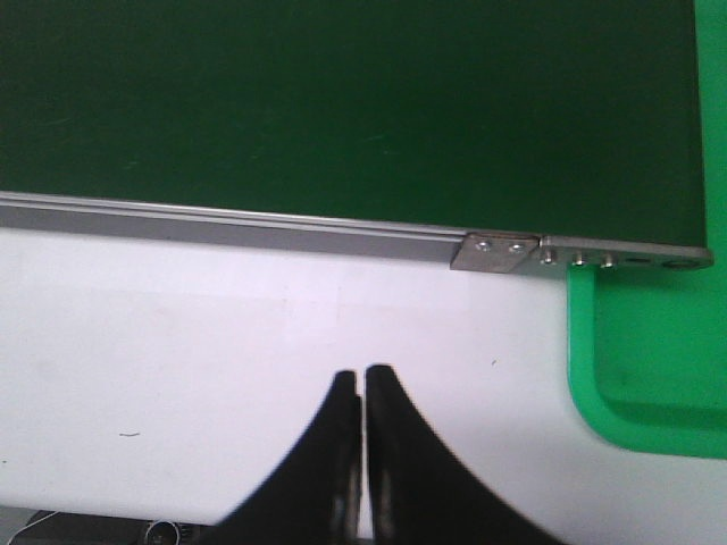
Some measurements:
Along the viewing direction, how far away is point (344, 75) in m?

0.280 m

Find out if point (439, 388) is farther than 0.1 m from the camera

yes

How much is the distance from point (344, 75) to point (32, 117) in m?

0.153 m

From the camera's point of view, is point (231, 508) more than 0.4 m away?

no

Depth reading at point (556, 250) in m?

0.265 m

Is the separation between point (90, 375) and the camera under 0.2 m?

no

